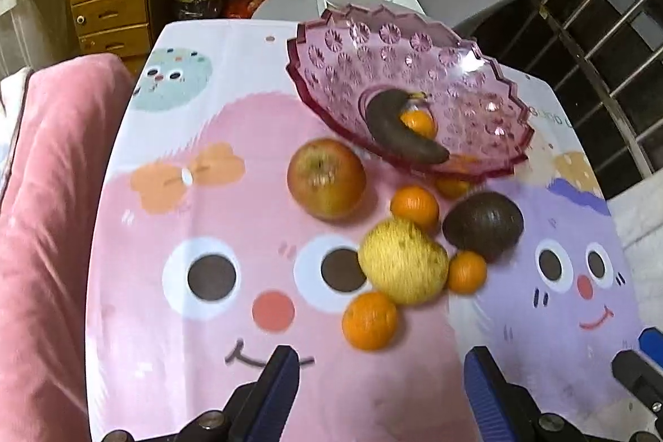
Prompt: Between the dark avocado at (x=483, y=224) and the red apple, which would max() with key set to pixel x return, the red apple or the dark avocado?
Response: the dark avocado

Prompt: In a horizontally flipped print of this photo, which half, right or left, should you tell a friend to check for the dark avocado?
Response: left

